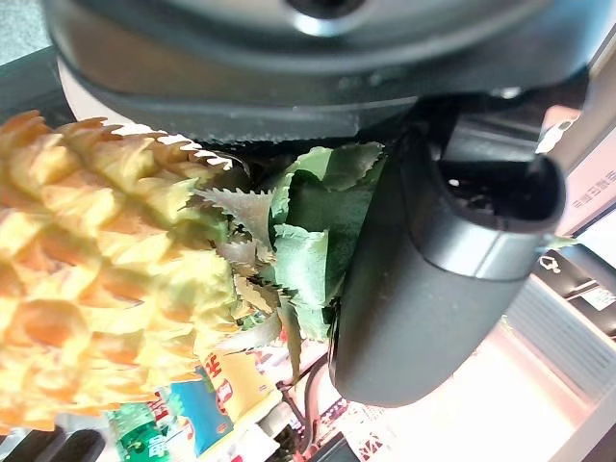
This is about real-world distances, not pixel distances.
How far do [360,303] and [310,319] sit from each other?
1.00 inches

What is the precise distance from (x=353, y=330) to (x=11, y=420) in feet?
0.37

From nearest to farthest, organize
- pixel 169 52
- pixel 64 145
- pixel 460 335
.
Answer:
pixel 169 52
pixel 460 335
pixel 64 145

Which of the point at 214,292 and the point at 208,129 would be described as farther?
the point at 214,292

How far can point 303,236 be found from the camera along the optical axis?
75mm

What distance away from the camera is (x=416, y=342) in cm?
6.9

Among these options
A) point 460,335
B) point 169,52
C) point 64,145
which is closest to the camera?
point 169,52

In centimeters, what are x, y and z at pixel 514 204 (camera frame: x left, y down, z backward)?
(-3.6, -0.7, -5.4)

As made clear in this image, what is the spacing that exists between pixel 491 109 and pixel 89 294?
0.361 feet

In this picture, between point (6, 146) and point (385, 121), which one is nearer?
point (385, 121)

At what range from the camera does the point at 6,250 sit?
78 mm

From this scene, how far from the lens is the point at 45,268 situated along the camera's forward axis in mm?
80

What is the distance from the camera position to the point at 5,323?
78 millimetres

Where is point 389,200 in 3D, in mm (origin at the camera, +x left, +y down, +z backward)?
(-15, -9, -63)

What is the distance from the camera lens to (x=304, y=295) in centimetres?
8.7

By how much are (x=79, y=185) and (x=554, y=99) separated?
11.8 centimetres

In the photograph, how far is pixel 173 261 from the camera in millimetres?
85

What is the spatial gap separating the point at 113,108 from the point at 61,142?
5.6cm

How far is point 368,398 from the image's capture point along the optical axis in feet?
0.29

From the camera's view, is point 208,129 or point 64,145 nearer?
point 208,129

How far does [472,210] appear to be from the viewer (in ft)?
0.16

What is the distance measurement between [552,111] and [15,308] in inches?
5.29

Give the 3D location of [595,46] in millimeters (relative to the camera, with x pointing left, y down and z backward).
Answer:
(-43, -31, -45)
